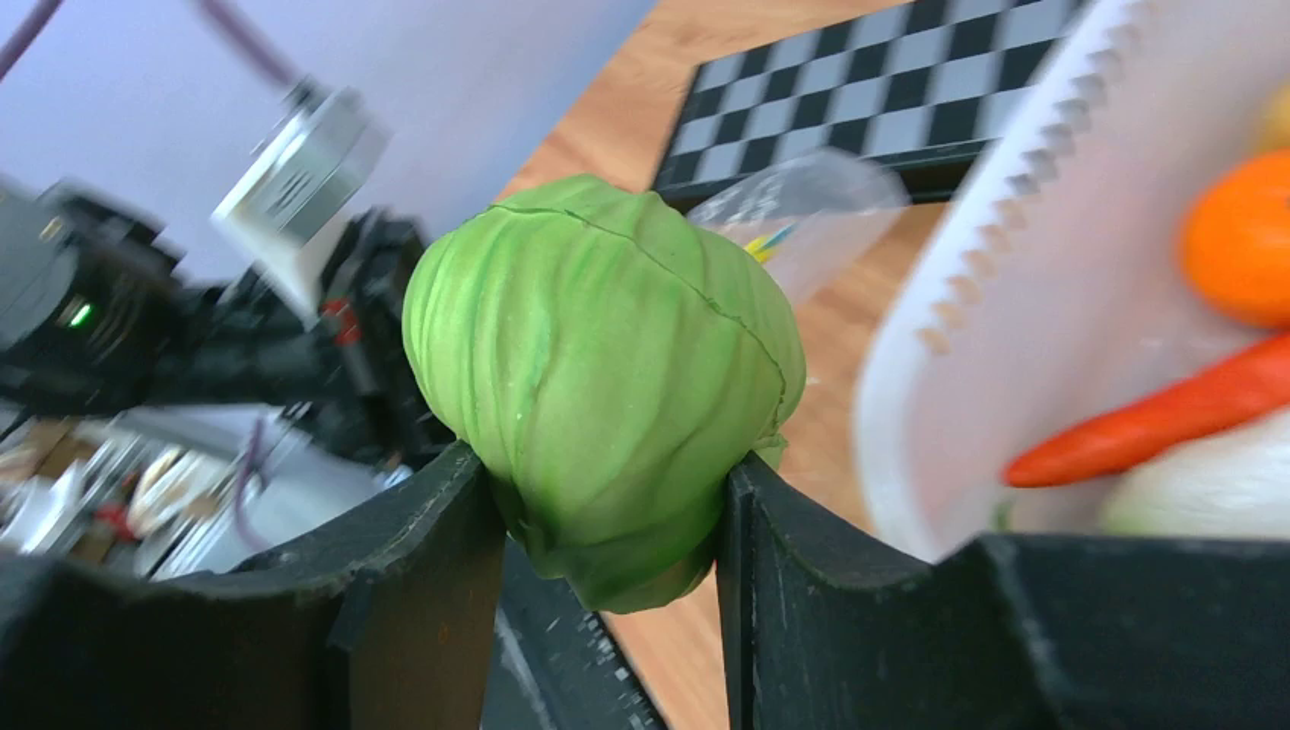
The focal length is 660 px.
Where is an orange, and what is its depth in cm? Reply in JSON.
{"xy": [1239, 221], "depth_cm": 26.4}
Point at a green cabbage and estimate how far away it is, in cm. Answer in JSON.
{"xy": [603, 341], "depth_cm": 10.6}
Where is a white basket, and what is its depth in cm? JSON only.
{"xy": [1045, 320], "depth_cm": 28.2}
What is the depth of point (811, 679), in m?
0.058
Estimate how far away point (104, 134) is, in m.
0.626
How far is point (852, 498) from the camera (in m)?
0.379
